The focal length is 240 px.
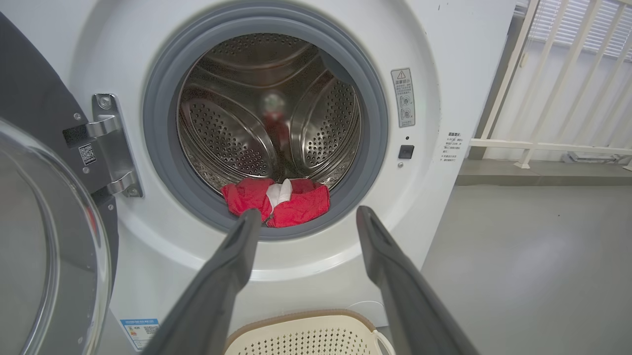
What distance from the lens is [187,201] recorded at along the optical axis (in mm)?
356

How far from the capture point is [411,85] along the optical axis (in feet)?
1.077

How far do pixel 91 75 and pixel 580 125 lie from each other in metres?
2.347

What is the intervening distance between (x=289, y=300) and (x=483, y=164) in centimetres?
162.8

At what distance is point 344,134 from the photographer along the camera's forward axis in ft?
2.367

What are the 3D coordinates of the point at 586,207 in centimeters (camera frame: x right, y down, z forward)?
(146.0, 9.6, 123.2)

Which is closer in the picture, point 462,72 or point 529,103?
point 462,72

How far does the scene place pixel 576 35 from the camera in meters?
1.218

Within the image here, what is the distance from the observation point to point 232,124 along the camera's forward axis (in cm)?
66.7

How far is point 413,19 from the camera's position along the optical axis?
0.911 ft

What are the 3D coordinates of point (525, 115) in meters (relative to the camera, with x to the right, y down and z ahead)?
(1.294, -0.466, 1.447)

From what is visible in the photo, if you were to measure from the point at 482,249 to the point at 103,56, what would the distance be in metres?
1.162

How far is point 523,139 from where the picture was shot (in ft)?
4.951

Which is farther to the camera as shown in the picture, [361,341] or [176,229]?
[361,341]

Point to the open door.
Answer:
(44, 247)

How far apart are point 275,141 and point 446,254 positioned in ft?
2.385

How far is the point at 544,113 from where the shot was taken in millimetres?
1401

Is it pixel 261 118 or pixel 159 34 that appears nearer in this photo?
pixel 159 34
